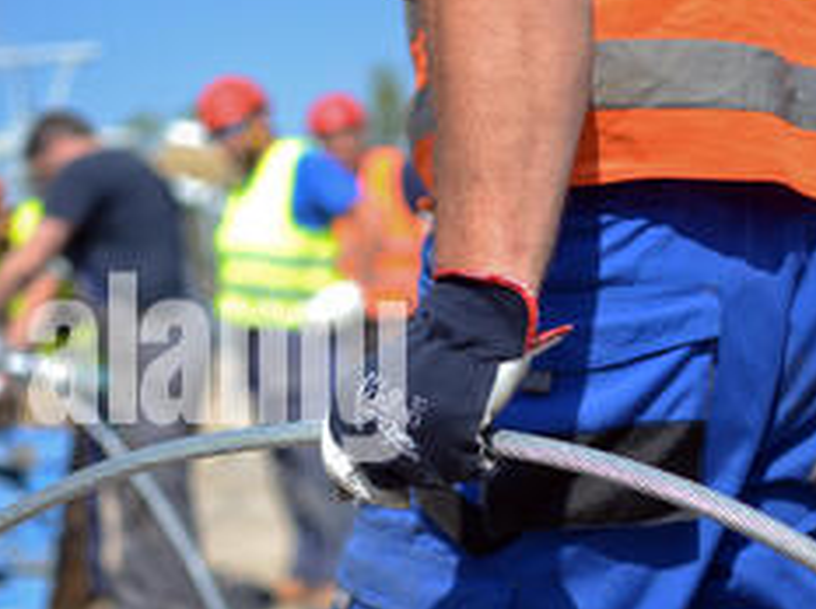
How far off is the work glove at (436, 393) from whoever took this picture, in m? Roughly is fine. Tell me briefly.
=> The range from the camera to the work glove at (436, 393) is 1.07 meters.
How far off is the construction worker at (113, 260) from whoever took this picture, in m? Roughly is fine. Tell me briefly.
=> The range from the camera to the construction worker at (113, 260) is 3.65 meters.
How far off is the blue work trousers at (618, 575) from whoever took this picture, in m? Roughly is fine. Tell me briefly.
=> The range from the camera to the blue work trousers at (618, 575) is 1.21 meters.
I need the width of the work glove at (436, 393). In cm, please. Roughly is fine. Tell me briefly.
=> The width of the work glove at (436, 393) is 12 centimeters.
